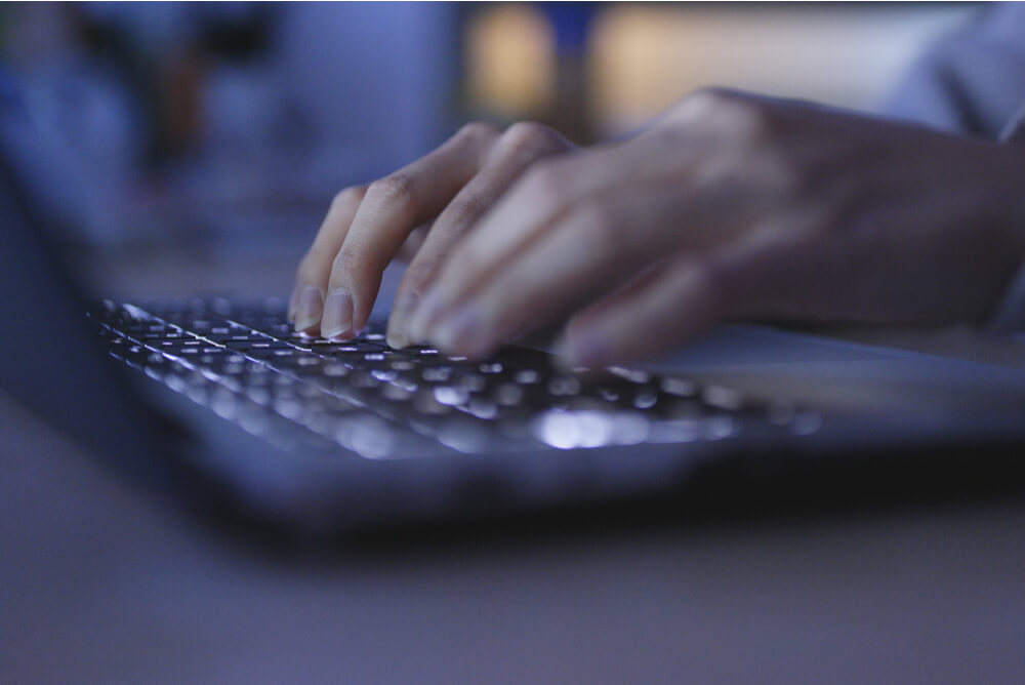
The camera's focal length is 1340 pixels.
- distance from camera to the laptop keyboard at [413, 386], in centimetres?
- About 29.1 centimetres.
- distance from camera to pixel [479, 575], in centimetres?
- About 24.8 centimetres.
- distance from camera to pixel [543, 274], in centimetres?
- About 33.0 centimetres.
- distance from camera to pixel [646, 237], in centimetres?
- About 34.0 centimetres.
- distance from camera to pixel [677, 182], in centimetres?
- About 34.6 centimetres.
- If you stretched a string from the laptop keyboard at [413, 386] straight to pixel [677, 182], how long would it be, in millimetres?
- About 99 millimetres.
